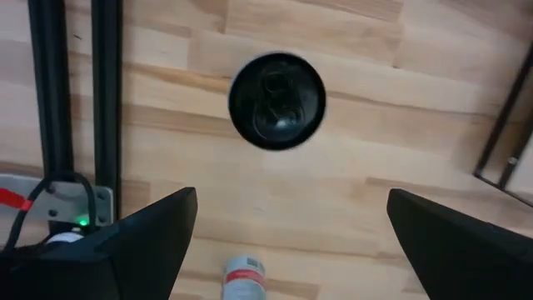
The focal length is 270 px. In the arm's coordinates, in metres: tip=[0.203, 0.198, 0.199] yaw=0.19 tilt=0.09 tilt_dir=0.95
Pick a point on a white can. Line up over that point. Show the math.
White can: at (245, 269)
Where the gripper would land: (266, 117)
Offset right in the image ≈ -0.030 m
Offset up in the image ≈ -0.190 m
Image right, in the arm's axes = (cos(yaw), sin(yaw)) = (cos(0.19), sin(0.19)) = (0.982, 0.189)
Image up, in the arm's axes = (-sin(yaw), cos(yaw)) = (-0.189, 0.982)
Move = offset right · image right + offset up · image up = -0.030 · (0.982, 0.189) + (-0.190) · (-0.189, 0.982) = (0.006, -0.192) m
Goal = tip + move = (0.203, 0.198) + (0.006, -0.192) = (0.209, 0.006) m
Distance to move = √(0.006² + (-0.192)²) = 0.192 m
Lined up already (within 0.02 m)? 0.192 ≥ 0.02, so no
